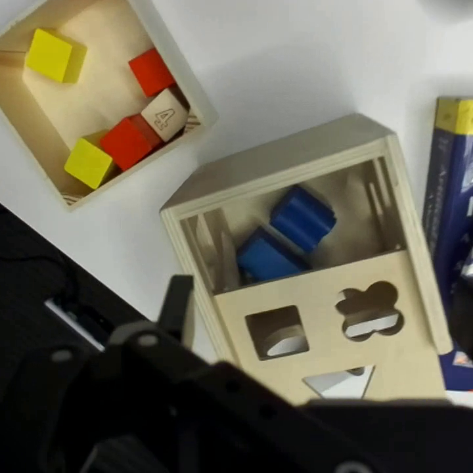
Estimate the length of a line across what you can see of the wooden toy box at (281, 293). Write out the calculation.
Actual span ≈ 14.2 cm
Opposite edges: (203, 320), (425, 246)
Apparent span = √((425 - 203)² + (320 - 246)²) = 234 px
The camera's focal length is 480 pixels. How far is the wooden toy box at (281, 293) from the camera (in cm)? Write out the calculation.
Distance from the camera = focal length · actual span / apparent span = 480 · 14.2 / 234 = 29.1 cm
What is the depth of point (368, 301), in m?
0.318
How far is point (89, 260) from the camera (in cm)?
45.8
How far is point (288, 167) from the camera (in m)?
0.268
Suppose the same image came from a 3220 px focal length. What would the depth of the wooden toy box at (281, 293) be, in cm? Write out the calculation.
Distance from the camera = focal length · actual span / apparent span = 3220 · 14.2 / 234 = 195.4 cm
